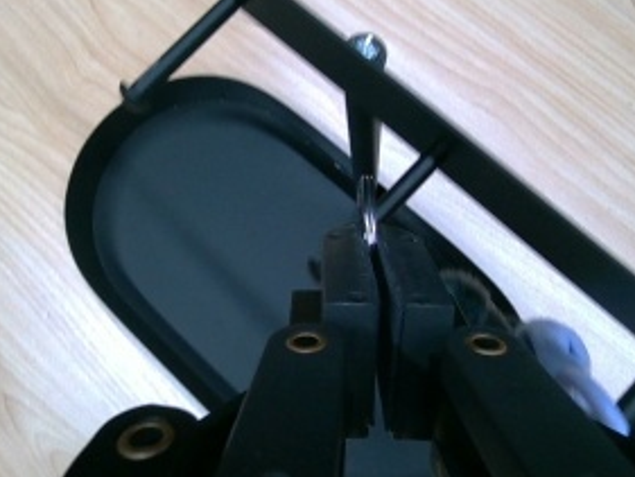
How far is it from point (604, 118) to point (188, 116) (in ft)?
0.854

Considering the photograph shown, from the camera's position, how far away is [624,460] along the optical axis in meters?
0.050

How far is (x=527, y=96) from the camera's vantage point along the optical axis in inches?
12.03

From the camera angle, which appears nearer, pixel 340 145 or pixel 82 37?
pixel 340 145

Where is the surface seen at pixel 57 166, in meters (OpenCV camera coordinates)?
(-0.171, -0.048, 0.326)

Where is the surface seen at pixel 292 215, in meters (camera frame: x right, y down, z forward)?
(-0.015, -0.014, 0.301)

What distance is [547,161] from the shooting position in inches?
11.66

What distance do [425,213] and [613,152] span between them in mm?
119

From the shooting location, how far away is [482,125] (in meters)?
0.305

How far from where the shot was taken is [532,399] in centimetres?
6.0

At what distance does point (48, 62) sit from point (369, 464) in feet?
1.098

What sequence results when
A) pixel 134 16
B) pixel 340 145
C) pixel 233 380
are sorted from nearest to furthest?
1. pixel 233 380
2. pixel 340 145
3. pixel 134 16

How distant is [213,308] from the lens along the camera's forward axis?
295 millimetres

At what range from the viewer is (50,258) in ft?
1.029

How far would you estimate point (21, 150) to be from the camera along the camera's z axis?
33.1 cm

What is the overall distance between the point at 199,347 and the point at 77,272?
0.093 m

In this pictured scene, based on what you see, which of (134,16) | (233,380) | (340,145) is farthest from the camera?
(134,16)

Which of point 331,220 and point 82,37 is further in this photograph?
point 82,37

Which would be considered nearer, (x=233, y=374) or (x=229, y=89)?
(x=233, y=374)

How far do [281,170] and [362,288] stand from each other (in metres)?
0.232

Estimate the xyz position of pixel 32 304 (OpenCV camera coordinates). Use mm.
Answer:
(-178, 41, 309)

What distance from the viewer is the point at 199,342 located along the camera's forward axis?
0.293 metres

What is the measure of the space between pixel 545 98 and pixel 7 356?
1.213ft
